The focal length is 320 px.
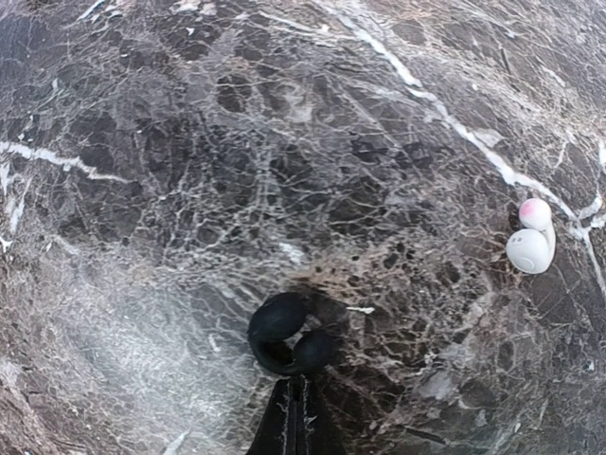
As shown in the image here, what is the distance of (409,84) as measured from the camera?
116 millimetres

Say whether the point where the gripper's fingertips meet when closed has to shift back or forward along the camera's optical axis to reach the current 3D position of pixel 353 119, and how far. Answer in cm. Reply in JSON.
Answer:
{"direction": "forward", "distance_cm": 2.1}

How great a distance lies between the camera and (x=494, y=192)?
106 millimetres

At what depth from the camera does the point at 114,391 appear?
9.9 cm

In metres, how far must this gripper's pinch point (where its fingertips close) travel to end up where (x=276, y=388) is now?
0.012

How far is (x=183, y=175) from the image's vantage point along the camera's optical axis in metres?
0.114

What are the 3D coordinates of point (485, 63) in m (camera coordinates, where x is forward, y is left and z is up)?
(0.118, -0.088, 0.076)

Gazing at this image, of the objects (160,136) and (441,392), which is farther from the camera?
(160,136)

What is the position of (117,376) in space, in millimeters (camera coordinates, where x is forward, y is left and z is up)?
(100, 66, -55)

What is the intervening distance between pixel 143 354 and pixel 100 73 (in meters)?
0.131

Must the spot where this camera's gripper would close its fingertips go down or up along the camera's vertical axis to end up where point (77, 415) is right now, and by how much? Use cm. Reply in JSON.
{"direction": "down", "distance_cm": 2.5}

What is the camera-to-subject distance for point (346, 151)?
0.112 meters

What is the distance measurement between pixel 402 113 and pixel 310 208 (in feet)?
0.171

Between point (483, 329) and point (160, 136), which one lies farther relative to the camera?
point (160, 136)

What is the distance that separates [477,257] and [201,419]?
0.112 metres

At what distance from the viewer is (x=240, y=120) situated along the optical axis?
0.117 metres

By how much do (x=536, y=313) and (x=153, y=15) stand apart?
0.726 feet

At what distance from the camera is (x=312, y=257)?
0.346 ft

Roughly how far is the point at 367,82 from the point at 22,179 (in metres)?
0.167

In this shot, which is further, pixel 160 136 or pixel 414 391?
pixel 160 136

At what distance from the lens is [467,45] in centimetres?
12.0

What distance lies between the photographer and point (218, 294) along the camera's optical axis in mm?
105

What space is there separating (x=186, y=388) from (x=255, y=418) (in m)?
0.026

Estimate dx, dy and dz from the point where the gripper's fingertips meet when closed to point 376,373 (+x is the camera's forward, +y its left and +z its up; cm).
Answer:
(0.3, -2.7, 0.4)

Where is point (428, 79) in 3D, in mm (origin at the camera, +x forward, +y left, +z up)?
(117, -56, 61)
